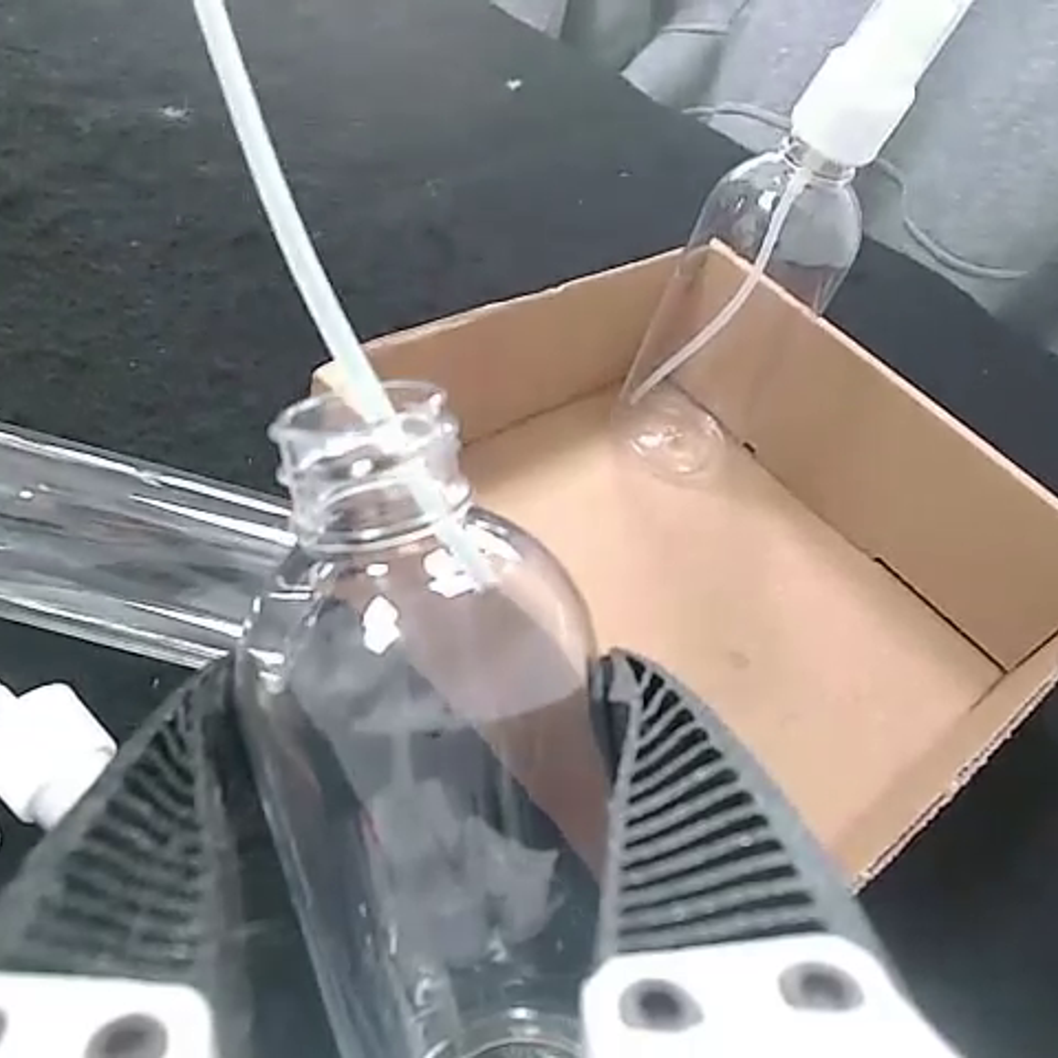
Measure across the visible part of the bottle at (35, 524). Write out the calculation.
True size ≈ 4.1 cm
Endpoints: (11, 617), (58, 440)
Apparent size = √((58 - 11)² + (617 - 440)²) = 183 px
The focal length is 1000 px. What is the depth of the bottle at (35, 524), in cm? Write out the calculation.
Distance = focal length × true size / apparent size = 1000 × 4.1 / 183 = 22.4 cm
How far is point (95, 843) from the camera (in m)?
0.095
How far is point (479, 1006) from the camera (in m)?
0.120
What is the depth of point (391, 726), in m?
0.118
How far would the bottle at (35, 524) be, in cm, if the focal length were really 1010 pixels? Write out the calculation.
Distance = focal length × true size / apparent size = 1010 × 4.1 / 183 = 22.6 cm
